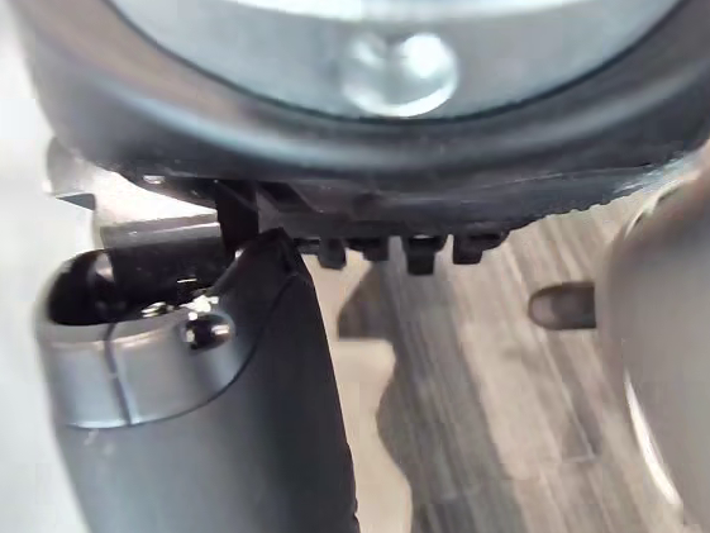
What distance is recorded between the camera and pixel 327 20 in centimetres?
4.2

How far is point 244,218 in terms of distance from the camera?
65mm

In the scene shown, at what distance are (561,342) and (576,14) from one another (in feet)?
2.105

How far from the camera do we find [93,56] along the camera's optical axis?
47 millimetres

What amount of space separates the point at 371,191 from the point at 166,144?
1.10 inches

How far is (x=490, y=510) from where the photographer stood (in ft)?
1.704

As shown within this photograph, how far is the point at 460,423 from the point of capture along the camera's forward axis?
564 mm

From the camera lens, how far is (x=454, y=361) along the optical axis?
595mm

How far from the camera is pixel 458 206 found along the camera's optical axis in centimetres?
6.7

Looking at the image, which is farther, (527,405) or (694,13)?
(527,405)

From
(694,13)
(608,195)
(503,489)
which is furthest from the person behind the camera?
(503,489)

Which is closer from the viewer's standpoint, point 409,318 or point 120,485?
point 120,485

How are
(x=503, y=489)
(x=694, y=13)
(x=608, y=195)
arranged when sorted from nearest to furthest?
(x=694, y=13) → (x=608, y=195) → (x=503, y=489)

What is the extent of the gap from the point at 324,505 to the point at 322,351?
28 mm

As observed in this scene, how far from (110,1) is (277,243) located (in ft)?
0.118

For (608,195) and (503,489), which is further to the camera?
(503,489)

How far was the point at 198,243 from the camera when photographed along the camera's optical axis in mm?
61

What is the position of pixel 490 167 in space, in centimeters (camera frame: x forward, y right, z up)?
(5.1, 1.8, 1.3)

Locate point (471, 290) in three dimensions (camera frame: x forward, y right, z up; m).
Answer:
(0.628, 0.194, -0.041)

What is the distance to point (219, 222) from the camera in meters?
0.062

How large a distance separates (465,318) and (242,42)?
0.615 metres

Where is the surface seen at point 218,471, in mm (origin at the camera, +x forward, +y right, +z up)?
(52, -19, -28)

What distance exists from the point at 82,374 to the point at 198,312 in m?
0.016
